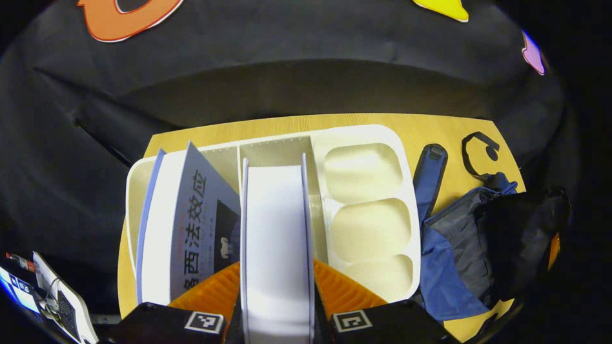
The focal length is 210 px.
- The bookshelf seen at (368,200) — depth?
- approx. 21.2 centimetres
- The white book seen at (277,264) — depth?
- approx. 10.6 centimetres
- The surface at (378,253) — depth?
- approx. 20.1 centimetres
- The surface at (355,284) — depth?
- approx. 10.2 centimetres
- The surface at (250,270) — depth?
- approx. 10.2 centimetres
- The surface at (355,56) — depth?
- approx. 32.6 centimetres
